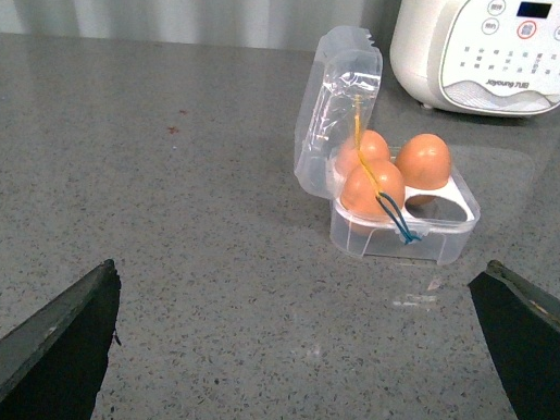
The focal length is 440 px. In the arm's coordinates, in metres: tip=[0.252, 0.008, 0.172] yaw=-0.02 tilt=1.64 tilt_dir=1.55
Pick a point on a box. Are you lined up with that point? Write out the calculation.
Box: pixel (409, 233)
Going straight down, the gripper lands: below the image
Offset right in the image: about 0.090 m
Offset up in the image: about 0.149 m
Image right, in the arm's axes = (cos(yaw), sin(yaw)) = (cos(-0.02), sin(-0.02)) = (1.000, -0.020)
Image up, in the arm's axes = (-sin(yaw), cos(yaw)) = (0.020, 1.000)
Move = offset right * image right + offset up * image up = 0.090 * (1.000, -0.020) + 0.149 * (0.020, 1.000) = (0.093, 0.147) m
Target = tip + move = (0.252, 0.008) + (0.093, 0.147) = (0.345, 0.155) m
Distance to move = sqrt(0.093^2 + 0.147^2) = 0.174 m
Lined up (within 0.02 m)? 0.174 >= 0.02, so no
